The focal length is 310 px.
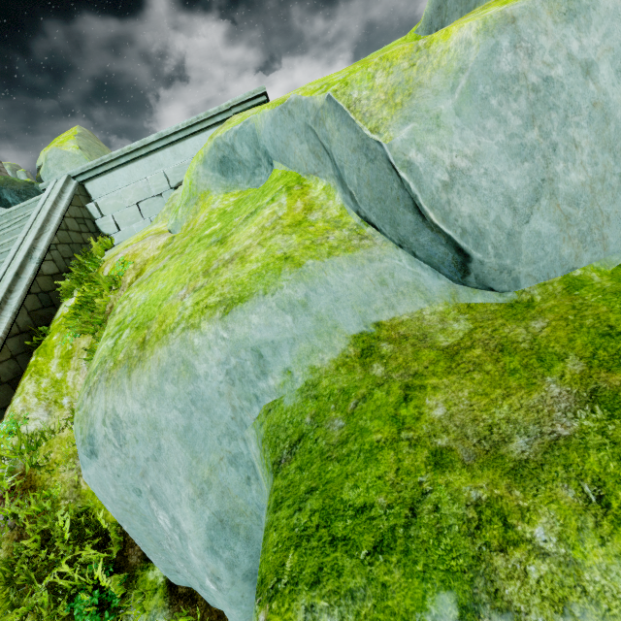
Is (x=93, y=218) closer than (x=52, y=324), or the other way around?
(x=52, y=324)

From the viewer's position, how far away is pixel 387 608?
48.8 inches

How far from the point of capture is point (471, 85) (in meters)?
1.90

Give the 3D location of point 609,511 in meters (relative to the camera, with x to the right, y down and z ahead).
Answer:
(1.15, 0.77, 1.19)

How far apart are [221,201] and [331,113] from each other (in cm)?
288

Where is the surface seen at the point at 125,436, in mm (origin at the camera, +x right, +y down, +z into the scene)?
(-1506, 1024, 2529)

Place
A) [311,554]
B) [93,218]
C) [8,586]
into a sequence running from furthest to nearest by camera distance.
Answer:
[93,218], [8,586], [311,554]

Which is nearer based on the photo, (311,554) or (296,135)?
(311,554)

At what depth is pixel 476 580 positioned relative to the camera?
1.21 m

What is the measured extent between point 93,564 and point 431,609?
3.87 metres

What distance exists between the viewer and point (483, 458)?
4.75 ft

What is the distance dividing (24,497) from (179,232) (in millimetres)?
4114

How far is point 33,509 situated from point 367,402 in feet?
14.3

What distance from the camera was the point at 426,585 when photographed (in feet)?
4.07

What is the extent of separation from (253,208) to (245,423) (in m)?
2.40

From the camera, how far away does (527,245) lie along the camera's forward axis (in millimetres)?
1965

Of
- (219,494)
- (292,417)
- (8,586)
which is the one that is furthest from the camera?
(8,586)

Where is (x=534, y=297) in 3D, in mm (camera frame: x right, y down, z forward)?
(1450, -85, 2014)

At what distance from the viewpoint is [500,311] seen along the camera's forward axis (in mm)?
2059

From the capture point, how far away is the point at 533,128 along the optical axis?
188 centimetres

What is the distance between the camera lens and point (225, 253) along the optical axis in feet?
10.1

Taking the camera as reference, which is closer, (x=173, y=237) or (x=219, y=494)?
(x=219, y=494)

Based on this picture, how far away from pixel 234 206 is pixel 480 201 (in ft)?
11.0
